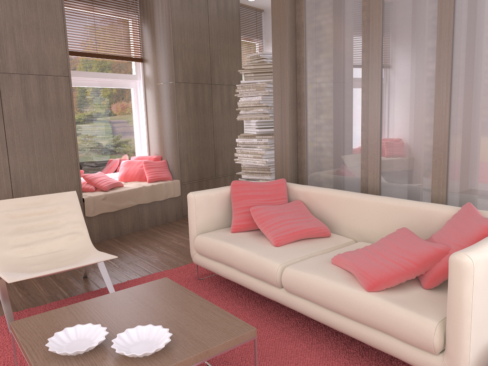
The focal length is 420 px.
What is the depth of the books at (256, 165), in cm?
519.8
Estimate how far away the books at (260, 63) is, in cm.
504.9
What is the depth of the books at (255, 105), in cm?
516.0
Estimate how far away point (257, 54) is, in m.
5.032
